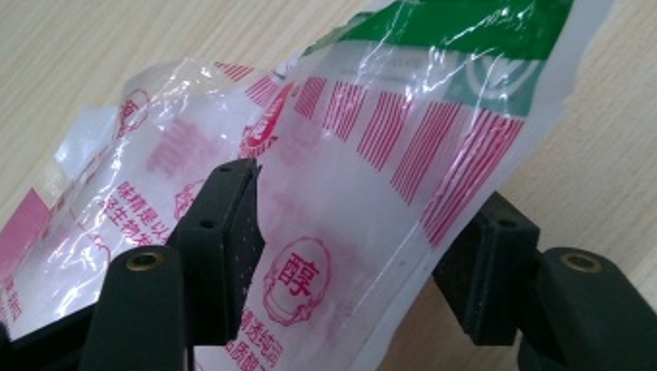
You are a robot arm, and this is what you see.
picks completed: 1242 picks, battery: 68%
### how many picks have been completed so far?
1242 picks

### If I'm looking through this camera, how far away is the pink-and-green pouch near column 406, row 107? Answer in a sentence.
The camera sees the pink-and-green pouch near column 406, row 107 at a depth of 3.2in.

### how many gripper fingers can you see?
two fingers

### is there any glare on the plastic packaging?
yes, there are shiny bright reflections on the crinkled plastic.

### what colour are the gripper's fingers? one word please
black

